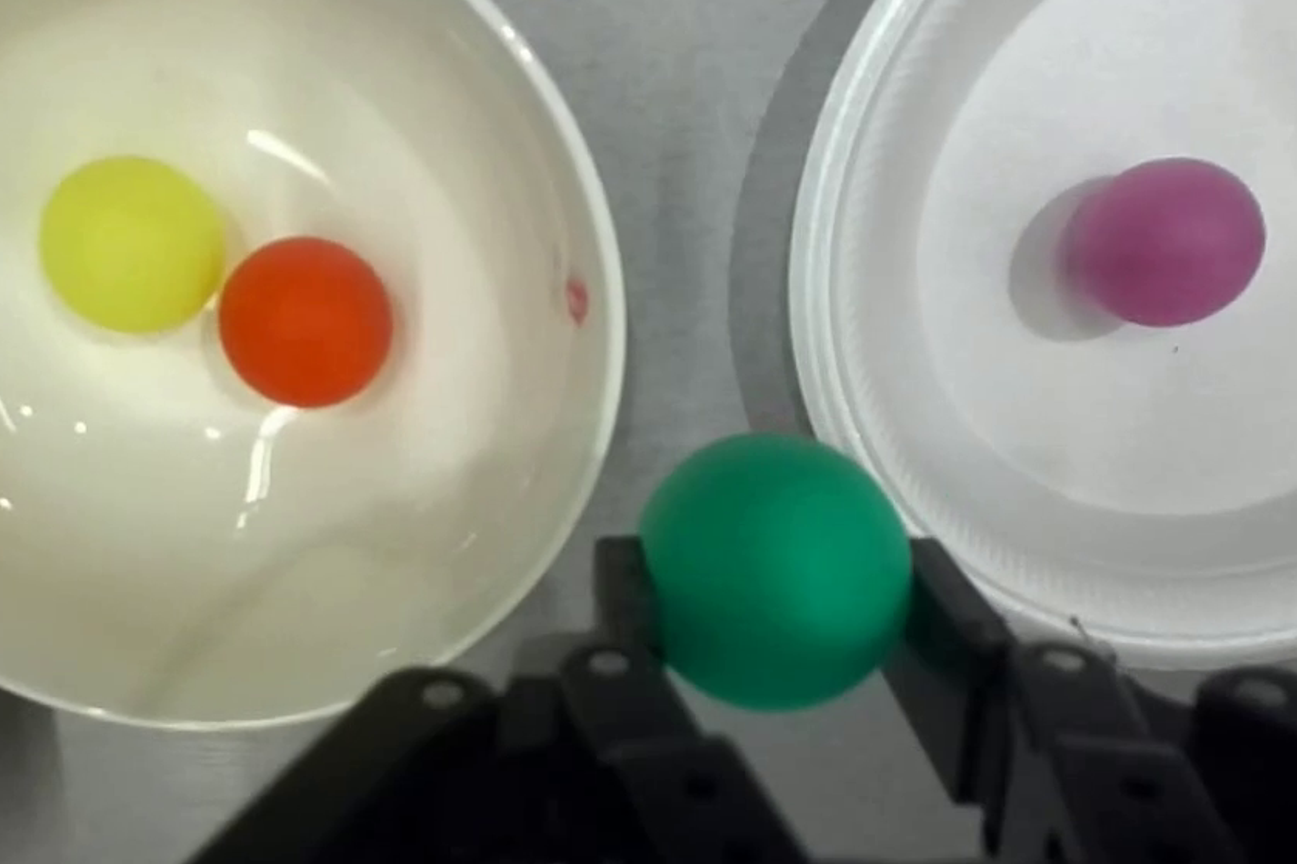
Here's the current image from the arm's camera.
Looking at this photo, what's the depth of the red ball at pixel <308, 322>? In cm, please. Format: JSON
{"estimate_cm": 25.2}
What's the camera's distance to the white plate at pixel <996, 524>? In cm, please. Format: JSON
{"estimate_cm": 30.6}
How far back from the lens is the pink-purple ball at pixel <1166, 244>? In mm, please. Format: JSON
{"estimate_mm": 253}
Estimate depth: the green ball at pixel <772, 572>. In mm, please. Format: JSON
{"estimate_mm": 150}
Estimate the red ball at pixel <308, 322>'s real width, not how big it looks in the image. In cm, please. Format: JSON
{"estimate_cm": 3.9}
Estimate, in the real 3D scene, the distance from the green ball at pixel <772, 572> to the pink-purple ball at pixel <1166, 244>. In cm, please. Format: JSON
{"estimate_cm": 16.2}
